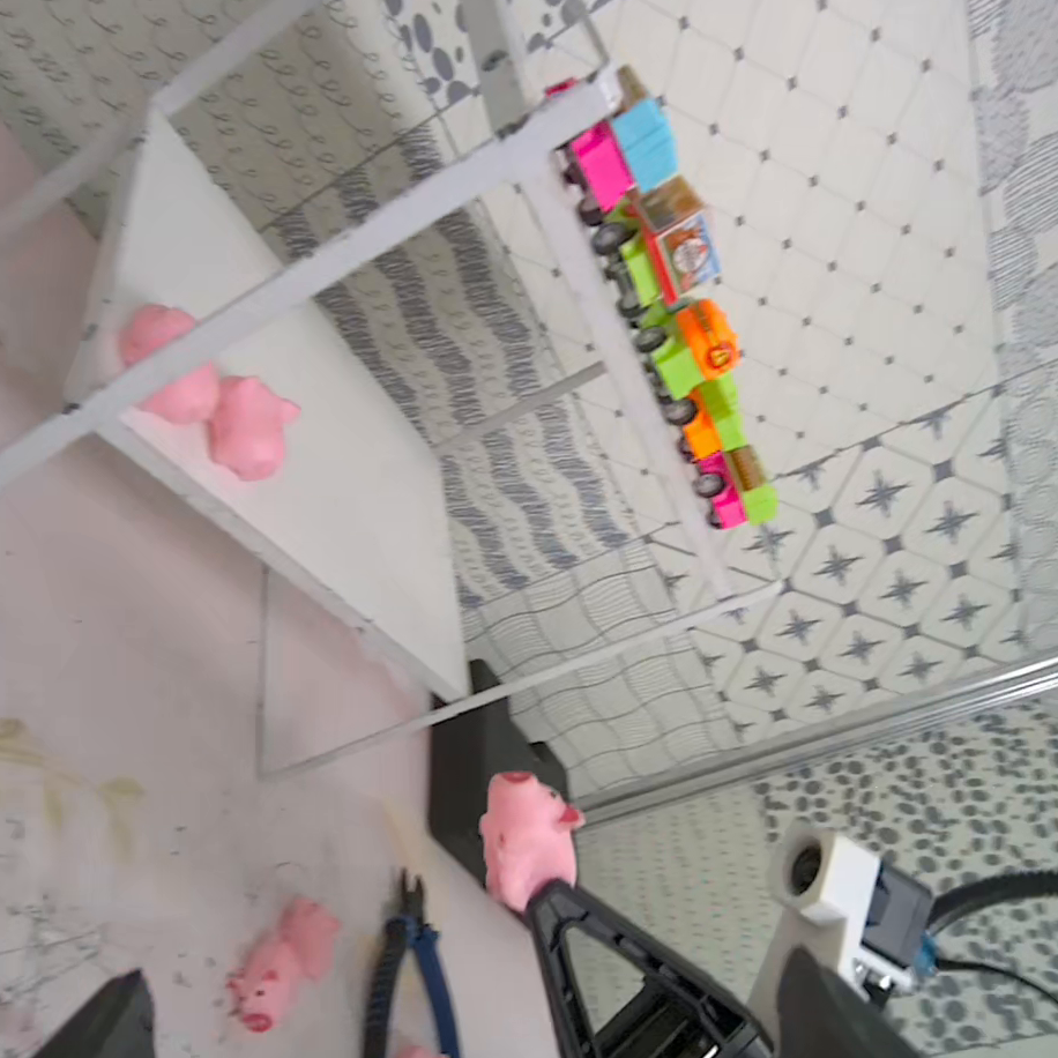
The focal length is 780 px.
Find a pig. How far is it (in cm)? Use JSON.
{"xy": [528, 820], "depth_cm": 27.2}
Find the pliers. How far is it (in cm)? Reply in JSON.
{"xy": [405, 931], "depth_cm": 60.5}
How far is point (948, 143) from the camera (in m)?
0.56
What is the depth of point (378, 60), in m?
0.53
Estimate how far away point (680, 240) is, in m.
0.26
